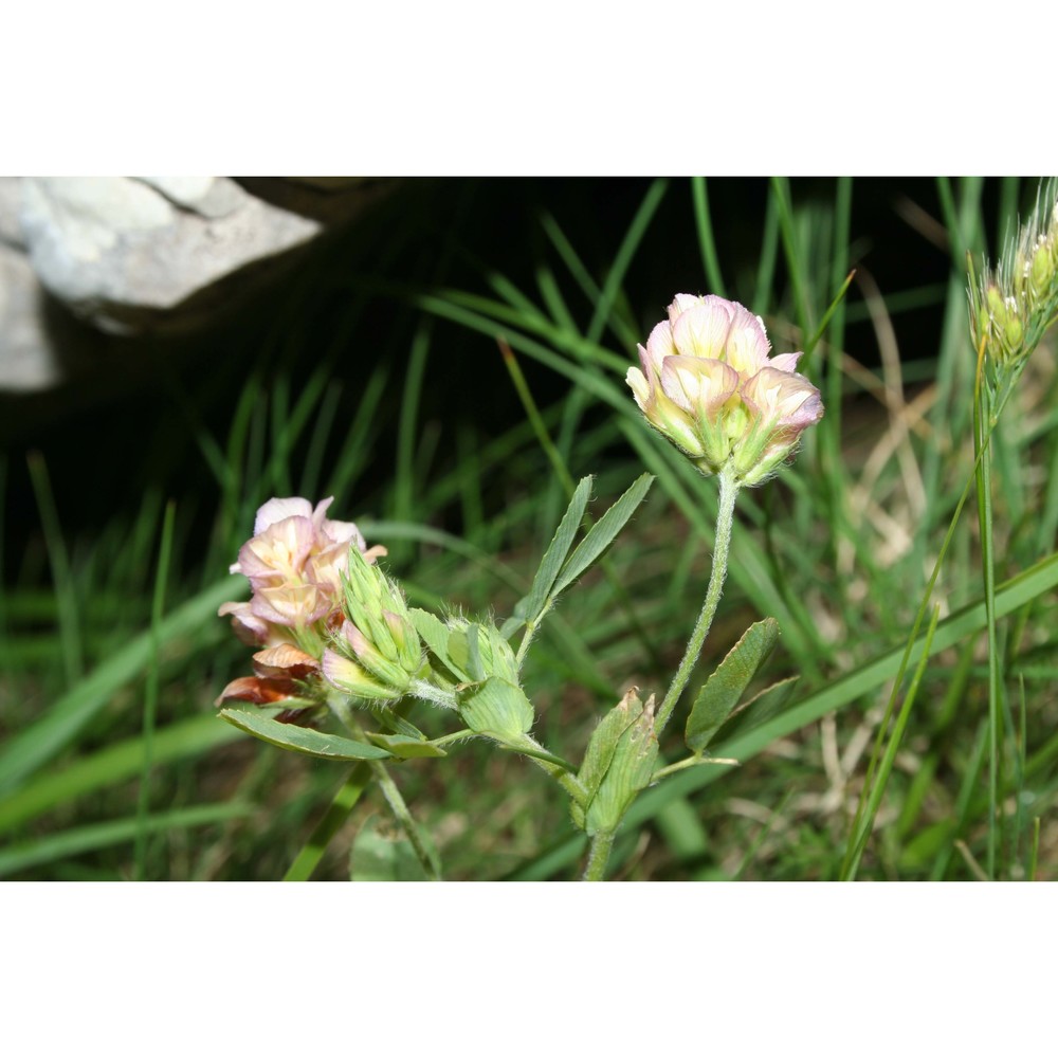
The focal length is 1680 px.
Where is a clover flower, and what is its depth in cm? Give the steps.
Position in the image: (291, 598)
Edges: (270, 704), (308, 500)
Span in the image = √((308 - 270)² + (704 - 500)²) = 208 px
Physical span ≈ 2.0 cm
Depth = focal length × physical span / span in the image = 1680 × 2.0 / 208 = 16.2 cm
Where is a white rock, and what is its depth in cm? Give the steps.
Position in the image: (145, 240)
Edges: (29, 249), (318, 230)
Span in the image = √((318 - 29)² + (249 - 230)²) = 290 px
Physical span ≈ 4.2 cm
Depth = focal length × physical span / span in the image = 1680 × 4.2 / 290 = 24.3 cm
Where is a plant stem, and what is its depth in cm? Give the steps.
Position in the image: (990, 594)
Edges: (978, 369), (995, 873)
Span in the image = √((995 - 978)² + (873 - 369)²) = 504 px
Physical span ≈ 5.3 cm
Depth = focal length × physical span / span in the image = 1680 × 5.3 / 504 = 17.7 cm
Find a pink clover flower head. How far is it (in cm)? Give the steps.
Position in the image: (722, 389)
Edges: (658, 324), (787, 455)
Span in the image = √((787 - 658)² + (455 - 324)²) = 184 px
Physical span ≈ 1.7 cm
Depth = focal length × physical span / span in the image = 1680 × 1.7 / 184 = 15.5 cm
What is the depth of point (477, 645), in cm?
15.3
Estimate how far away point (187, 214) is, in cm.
23.9
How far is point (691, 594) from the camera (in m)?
0.322
